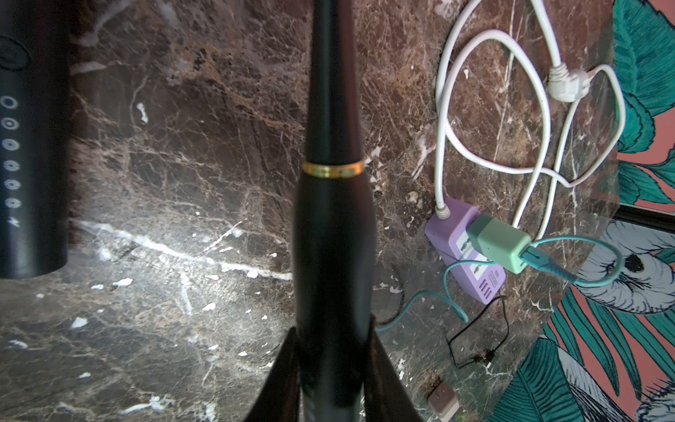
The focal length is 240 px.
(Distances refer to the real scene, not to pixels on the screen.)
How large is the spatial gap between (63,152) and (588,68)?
0.56 meters

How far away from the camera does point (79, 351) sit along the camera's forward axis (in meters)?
0.14

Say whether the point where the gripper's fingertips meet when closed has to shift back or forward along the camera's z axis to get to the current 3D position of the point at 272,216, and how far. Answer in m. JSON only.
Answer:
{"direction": "forward", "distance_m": 0.081}

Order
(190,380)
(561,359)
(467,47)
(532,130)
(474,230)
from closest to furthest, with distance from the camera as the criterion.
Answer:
(190,380) → (467,47) → (474,230) → (532,130) → (561,359)

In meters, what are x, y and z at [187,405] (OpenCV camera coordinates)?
(-0.114, 0.149, 0.187)

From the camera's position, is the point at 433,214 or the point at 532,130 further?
the point at 532,130

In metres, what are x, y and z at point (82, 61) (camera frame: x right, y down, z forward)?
(-0.119, -0.064, 0.112)

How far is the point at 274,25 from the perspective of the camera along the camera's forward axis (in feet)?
0.47

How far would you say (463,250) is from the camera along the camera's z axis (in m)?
0.26

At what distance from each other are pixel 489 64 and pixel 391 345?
316 mm

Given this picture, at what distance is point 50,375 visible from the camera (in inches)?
5.53

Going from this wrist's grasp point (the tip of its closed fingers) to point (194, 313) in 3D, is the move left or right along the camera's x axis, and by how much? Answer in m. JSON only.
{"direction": "left", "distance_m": 0.098}

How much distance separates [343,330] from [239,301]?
0.15 meters

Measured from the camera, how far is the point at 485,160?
0.27 metres

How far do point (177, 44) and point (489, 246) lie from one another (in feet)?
0.92

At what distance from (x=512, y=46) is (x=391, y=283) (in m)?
0.26

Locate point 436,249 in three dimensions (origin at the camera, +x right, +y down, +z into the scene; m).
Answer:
(0.125, 0.050, 0.281)

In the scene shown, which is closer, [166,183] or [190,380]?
[166,183]

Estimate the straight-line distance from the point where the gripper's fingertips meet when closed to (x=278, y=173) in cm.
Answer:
11.0

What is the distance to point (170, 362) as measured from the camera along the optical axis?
0.17 m

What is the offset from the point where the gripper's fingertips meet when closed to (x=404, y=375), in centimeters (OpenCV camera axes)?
(10.1, 17.2, 23.5)

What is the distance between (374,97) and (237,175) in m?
0.12

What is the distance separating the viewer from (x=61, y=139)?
10.5 centimetres

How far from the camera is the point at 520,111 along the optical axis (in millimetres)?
288

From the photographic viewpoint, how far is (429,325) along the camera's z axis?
32.5cm

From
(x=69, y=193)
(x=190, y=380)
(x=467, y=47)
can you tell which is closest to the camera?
(x=69, y=193)

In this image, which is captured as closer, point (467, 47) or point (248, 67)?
point (248, 67)
